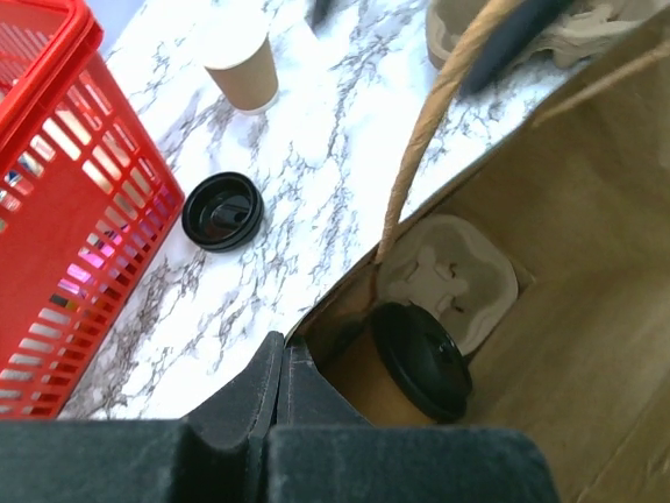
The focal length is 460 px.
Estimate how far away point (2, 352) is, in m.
0.376
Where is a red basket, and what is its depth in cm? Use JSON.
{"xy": [50, 226], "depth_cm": 36.9}
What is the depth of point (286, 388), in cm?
9.5
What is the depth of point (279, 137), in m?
0.541
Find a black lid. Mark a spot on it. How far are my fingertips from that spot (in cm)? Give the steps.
Where the fingertips would meet: pixel (285, 342), depth ~ 14.9 cm
Black lid: pixel (223, 210), depth ~ 50.2 cm
Ahead = object depth - fingertip depth = 50.2 - 14.9 = 35.3 cm
Right of the fingertips ~ -8.4 cm
Down from the fingertips ~ -10.1 cm
Total distance = sqrt(ahead**2 + right**2 + down**2) = sqrt(35.3**2 + (-8.4)**2 + (-10.1)**2) = 37.7 cm
